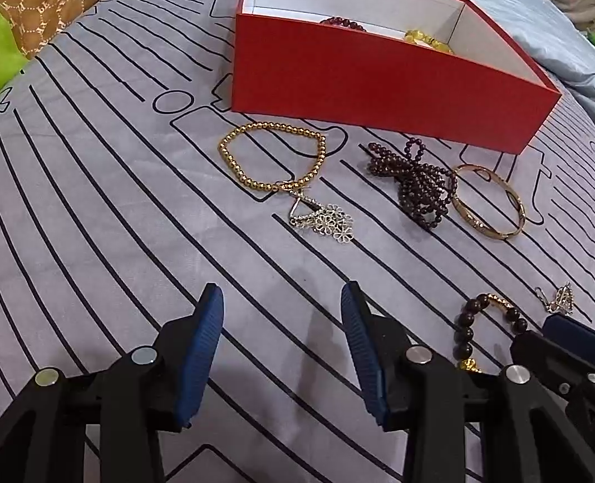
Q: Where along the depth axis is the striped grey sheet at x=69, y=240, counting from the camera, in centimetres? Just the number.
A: 13.4
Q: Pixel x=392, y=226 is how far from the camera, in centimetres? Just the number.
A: 17.2
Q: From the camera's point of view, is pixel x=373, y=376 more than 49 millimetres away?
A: yes
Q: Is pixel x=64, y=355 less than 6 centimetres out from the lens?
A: no
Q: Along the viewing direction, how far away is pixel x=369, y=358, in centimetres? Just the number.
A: 8.7
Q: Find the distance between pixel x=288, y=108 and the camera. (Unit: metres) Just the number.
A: 0.191
